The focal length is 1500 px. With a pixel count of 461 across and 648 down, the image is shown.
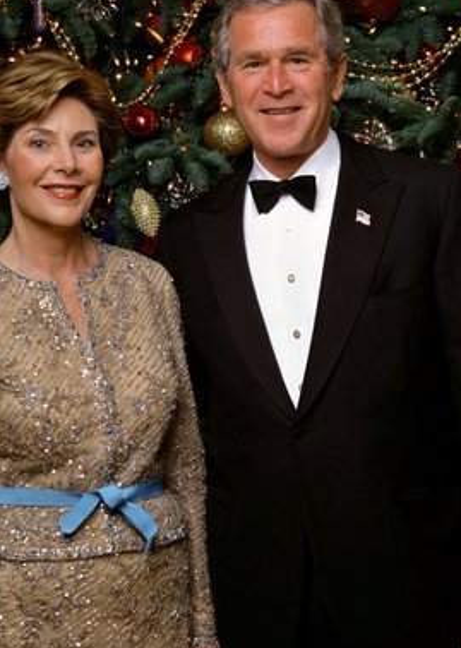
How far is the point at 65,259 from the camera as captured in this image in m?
2.51

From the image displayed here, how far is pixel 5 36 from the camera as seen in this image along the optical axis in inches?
149

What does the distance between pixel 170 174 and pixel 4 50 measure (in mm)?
672

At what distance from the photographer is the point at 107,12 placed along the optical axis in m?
3.79

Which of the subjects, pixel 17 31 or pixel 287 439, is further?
pixel 17 31

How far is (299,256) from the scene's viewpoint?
2.60 metres

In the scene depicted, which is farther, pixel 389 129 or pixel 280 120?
pixel 389 129

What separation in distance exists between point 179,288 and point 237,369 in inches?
8.7

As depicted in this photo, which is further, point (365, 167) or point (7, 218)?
point (7, 218)

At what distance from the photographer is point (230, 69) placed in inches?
102

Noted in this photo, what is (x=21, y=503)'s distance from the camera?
239 centimetres

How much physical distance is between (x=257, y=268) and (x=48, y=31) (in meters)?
1.41

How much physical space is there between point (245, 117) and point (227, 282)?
0.28 meters

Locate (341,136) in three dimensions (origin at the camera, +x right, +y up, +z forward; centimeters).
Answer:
(20, 34, 273)

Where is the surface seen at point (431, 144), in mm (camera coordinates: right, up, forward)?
(488, 435, 3655)

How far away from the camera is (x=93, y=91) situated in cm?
247

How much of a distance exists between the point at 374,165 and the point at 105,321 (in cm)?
55

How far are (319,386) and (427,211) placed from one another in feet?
1.16

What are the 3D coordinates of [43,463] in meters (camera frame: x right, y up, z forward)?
(-0.30, -0.22, 2.39)

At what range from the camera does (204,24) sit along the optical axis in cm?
388

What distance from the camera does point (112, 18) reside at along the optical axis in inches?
150
